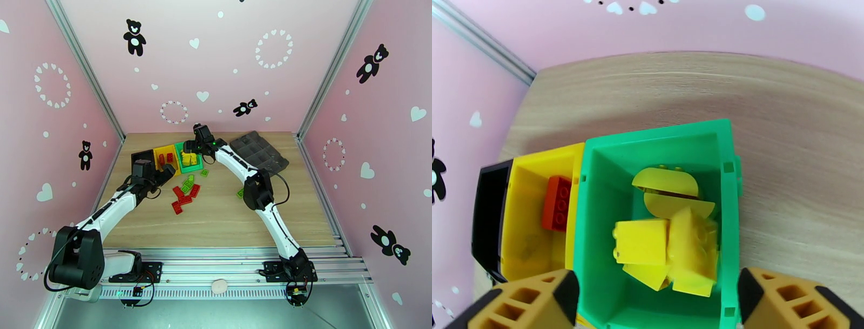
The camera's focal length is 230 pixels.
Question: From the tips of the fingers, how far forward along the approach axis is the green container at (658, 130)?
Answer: 102 mm.

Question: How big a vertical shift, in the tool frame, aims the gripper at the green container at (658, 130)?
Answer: 35 mm up.

